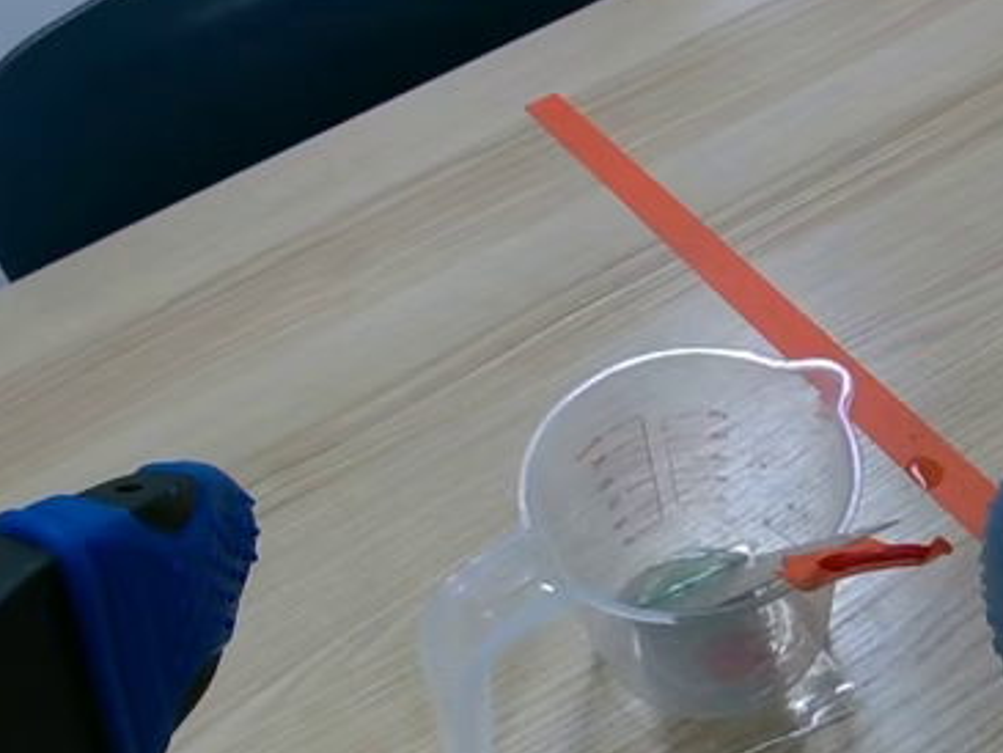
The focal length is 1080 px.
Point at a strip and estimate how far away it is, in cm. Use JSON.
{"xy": [888, 419], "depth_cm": 39.8}
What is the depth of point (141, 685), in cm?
10.2
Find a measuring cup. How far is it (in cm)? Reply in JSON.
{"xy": [685, 457], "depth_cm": 34.8}
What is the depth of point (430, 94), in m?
0.60
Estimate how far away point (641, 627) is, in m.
0.28
